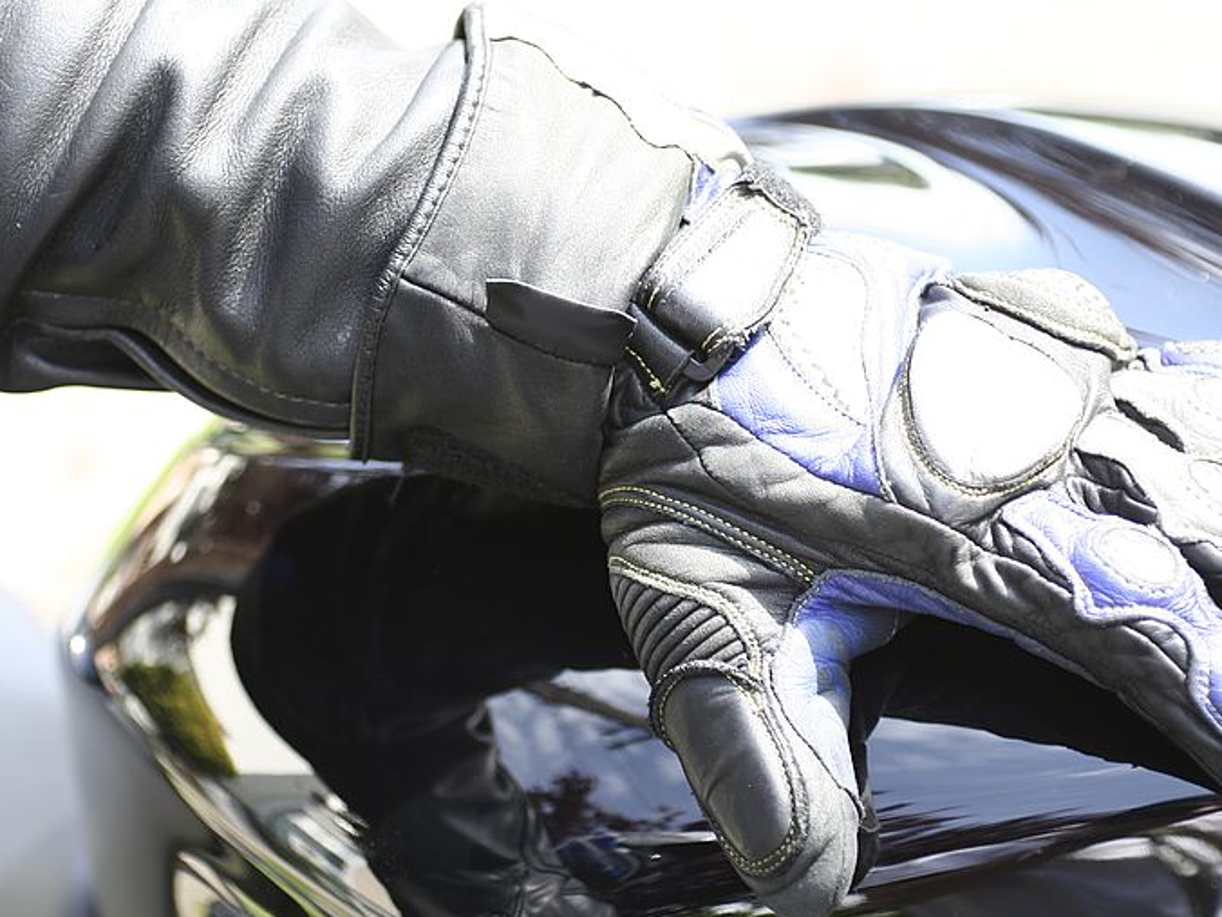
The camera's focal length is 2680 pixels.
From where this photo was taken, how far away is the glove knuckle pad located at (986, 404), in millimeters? It's roughly 625 mm from the lens.
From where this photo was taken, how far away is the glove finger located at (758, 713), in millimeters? It's roughly 601 mm from the lens.
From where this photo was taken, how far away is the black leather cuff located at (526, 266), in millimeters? It's roughly 636 mm from the lens.
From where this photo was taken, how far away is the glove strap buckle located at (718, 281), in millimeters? It's roughly 634 mm from the lens.
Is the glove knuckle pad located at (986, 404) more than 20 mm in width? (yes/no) Yes.
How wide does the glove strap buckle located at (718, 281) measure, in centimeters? Probably around 2.9 cm.
